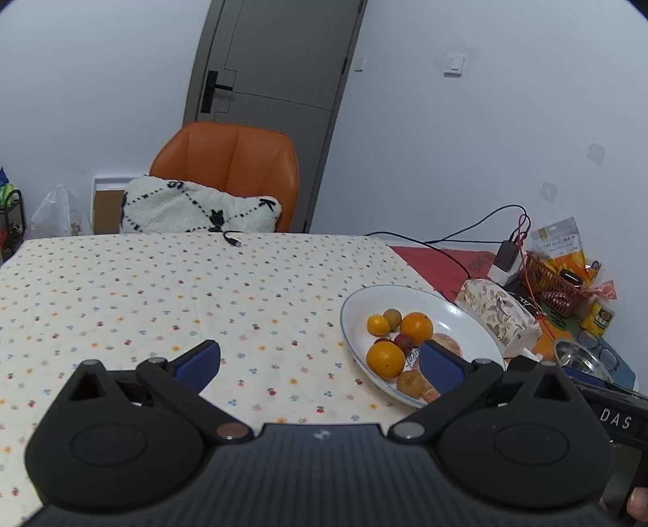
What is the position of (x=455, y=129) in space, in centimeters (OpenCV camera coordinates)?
(49.8, -52.2, 94.7)

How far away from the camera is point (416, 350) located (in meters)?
0.33

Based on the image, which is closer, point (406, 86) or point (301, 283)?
point (301, 283)

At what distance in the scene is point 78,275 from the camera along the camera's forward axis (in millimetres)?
301

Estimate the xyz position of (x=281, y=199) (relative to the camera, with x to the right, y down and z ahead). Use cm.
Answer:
(-11.3, -20.4, 83.9)

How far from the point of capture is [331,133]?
1706mm

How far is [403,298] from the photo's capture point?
388 mm

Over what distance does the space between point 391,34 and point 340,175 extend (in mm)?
866

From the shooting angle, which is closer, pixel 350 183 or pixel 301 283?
pixel 301 283

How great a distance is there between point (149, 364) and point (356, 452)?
0.07 m

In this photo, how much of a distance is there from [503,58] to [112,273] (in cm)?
121.8

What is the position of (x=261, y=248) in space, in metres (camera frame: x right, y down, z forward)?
(-0.097, -0.036, 0.485)

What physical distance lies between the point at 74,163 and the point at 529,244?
2.00 meters

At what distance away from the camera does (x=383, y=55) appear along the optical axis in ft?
4.04

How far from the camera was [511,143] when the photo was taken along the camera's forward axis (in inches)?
29.73

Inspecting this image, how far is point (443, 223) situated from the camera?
1.05m

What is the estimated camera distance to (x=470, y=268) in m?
0.65

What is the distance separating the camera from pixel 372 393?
10.73 inches

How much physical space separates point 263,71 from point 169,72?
0.51m

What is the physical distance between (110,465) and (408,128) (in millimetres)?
1370

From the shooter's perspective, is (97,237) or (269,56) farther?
(269,56)

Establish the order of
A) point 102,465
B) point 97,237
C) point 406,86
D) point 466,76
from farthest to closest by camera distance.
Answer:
1. point 406,86
2. point 466,76
3. point 97,237
4. point 102,465

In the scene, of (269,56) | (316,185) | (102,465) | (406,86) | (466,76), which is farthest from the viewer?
(316,185)
